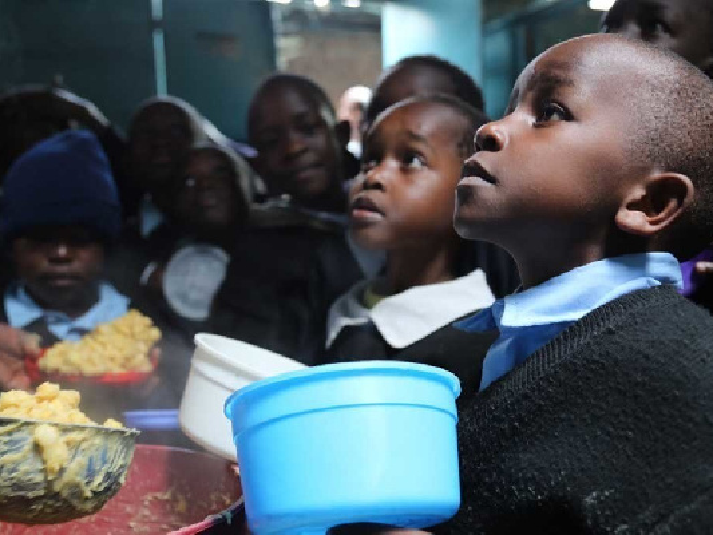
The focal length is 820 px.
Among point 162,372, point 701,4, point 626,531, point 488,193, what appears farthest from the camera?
point 162,372

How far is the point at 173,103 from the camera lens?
2671 mm

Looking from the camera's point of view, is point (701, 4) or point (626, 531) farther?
point (701, 4)

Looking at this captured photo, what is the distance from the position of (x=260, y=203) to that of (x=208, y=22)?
3.14ft

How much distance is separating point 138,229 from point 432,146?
1.18 m

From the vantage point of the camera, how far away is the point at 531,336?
1128mm

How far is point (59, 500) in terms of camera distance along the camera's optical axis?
105 cm

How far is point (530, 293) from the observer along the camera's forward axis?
114 centimetres

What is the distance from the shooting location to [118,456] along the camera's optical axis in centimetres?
110

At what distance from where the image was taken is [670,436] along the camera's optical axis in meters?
0.88

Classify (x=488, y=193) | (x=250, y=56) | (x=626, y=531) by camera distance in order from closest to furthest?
(x=626, y=531) < (x=488, y=193) < (x=250, y=56)

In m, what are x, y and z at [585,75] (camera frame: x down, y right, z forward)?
(-0.26, 0.31, 1.12)

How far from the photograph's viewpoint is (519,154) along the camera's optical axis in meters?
1.12

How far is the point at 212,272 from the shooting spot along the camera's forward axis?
2.34 meters

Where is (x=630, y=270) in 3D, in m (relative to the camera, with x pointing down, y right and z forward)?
(0.00, 0.37, 1.11)

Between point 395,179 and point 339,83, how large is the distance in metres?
1.97

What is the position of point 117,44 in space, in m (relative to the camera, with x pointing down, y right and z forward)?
(-0.83, -0.89, 3.04)

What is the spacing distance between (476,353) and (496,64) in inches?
69.0

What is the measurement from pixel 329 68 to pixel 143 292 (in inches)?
61.2

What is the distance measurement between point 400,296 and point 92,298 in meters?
0.99

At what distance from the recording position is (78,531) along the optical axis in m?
1.33

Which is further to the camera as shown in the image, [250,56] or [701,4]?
[250,56]

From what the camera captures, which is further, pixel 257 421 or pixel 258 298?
pixel 258 298
